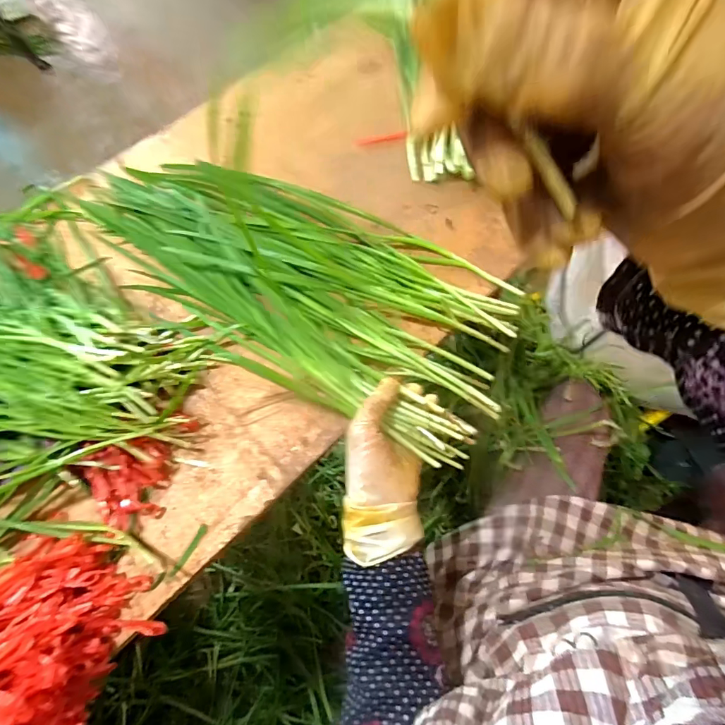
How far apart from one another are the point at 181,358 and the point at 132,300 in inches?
4.20

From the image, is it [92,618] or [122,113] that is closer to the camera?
[92,618]

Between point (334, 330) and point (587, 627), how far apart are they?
321 mm

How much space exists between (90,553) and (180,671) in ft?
1.982

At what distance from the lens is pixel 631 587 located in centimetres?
39.5

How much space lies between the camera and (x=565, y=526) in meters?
0.475

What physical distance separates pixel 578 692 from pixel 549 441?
338 mm

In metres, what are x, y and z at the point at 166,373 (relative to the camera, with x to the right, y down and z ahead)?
(-0.182, 0.010, 0.407)

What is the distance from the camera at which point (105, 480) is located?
1.242ft

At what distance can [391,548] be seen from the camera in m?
0.339

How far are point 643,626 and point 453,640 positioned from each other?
0.516 ft

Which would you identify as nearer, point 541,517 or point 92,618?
point 92,618

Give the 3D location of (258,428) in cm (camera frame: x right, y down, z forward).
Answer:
(-10.0, 6.3, 42.0)

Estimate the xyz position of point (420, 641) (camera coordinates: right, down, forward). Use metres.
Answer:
(0.043, 0.207, 0.325)

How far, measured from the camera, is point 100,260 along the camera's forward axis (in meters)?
0.492

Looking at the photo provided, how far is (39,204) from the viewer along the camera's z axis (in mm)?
523

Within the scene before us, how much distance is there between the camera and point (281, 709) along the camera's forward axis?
0.769m

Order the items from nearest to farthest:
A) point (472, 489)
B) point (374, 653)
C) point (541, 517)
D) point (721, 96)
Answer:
point (721, 96) → point (374, 653) → point (541, 517) → point (472, 489)

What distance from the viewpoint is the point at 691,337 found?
0.570 feet

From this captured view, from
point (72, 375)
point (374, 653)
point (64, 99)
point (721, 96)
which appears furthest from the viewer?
point (64, 99)

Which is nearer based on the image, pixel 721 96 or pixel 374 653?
pixel 721 96

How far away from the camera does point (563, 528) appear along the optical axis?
1.557ft

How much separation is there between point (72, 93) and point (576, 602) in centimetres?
217.1
